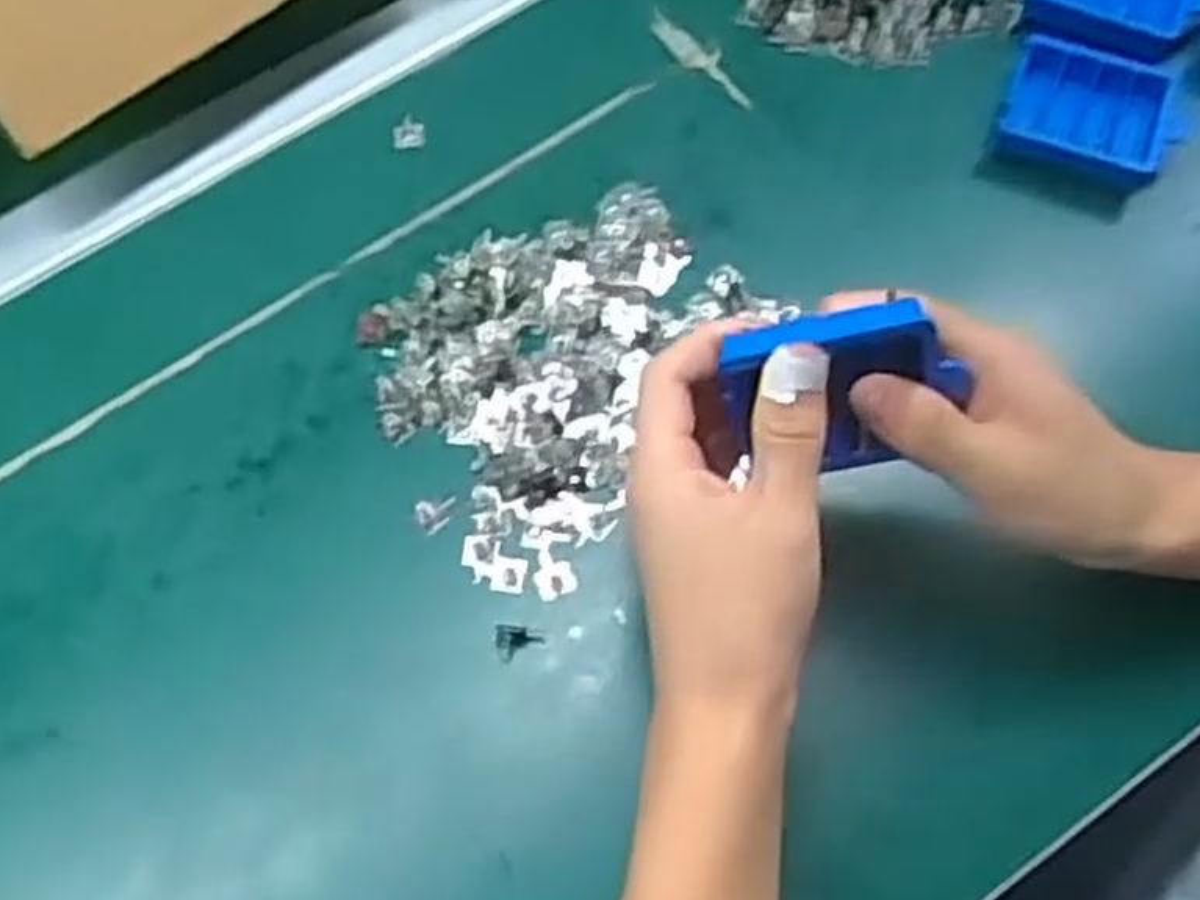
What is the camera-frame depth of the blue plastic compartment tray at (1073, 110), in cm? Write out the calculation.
Edges: (1005, 89), (1171, 135)
Physical size across the view ≈ 8.0 cm
Size in pixels = √((1171 − 1005)² + (135 − 89)²) = 172 px
Focal length ≈ 1230 px
Depth = focal length × physical size ÷ size in pixels = 1230 × 8.0 ÷ 172 = 57.2 cm
